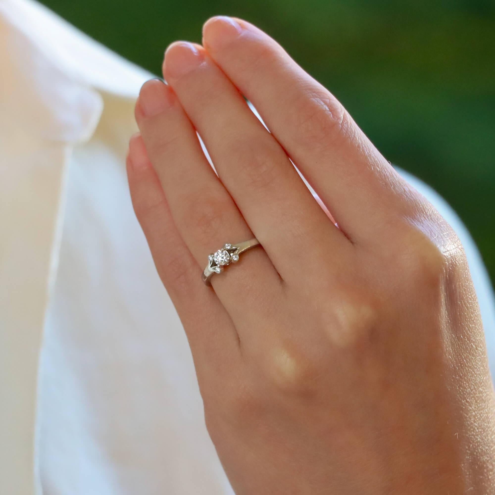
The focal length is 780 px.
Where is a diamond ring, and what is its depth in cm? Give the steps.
Position in the image: (225, 258)
Edges: (201, 275), (257, 239)
Size in the image = sqrt((257 - 201)^2 + (275 - 239)^2) = 67 px
Real size: about 1.8 cm
Depth = focal length * real size / size in the image = 780 * 1.8 / 67 = 21.0 cm
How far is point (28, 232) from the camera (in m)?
0.25
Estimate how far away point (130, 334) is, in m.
0.26
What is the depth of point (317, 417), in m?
0.21
